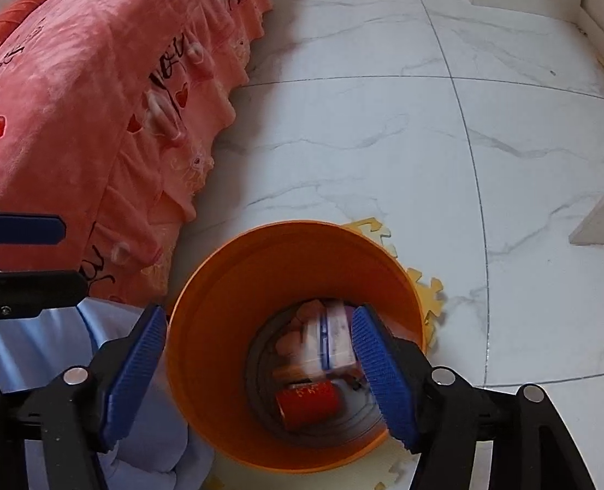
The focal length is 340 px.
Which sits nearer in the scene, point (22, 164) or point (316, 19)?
point (22, 164)

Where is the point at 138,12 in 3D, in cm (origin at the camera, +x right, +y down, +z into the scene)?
(-26.9, -40.1, 42.9)

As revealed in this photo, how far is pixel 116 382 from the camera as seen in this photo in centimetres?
7.3

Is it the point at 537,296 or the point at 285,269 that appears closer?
the point at 285,269

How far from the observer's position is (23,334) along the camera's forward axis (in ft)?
0.68

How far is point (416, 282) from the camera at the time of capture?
612 millimetres

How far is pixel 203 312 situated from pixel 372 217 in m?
0.45

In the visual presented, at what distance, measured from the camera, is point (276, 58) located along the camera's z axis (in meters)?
1.00

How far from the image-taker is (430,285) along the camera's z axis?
1.964ft

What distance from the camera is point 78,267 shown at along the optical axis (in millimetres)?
396

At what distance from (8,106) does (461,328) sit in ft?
2.62

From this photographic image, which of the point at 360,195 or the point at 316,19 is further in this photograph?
the point at 316,19

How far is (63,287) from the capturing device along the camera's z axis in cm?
11.3

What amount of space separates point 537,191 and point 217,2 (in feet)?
2.83

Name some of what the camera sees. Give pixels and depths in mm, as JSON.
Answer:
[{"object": "pink cover", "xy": [93, 73], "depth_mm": 369}]

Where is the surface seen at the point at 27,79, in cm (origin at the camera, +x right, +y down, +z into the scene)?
(-37.2, -22.8, 30.8)

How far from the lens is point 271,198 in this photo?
757 millimetres

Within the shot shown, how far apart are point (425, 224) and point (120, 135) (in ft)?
1.92
